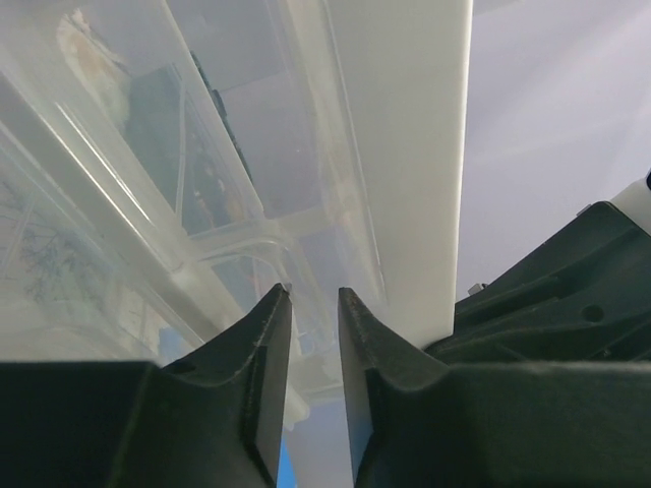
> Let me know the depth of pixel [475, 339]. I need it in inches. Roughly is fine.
Looks like 7 inches.
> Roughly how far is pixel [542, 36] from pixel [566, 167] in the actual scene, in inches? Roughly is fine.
Approximately 9 inches.
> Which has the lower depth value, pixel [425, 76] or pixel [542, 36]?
Pixel [425, 76], I think.
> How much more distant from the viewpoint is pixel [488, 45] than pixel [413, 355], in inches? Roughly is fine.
Close to 23 inches.
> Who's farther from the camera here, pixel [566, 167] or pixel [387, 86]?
That would be pixel [566, 167].
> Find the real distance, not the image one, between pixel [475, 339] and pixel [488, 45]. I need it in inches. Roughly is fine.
I get 26 inches.
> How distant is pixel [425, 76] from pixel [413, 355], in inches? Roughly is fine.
Around 3 inches, point to point.
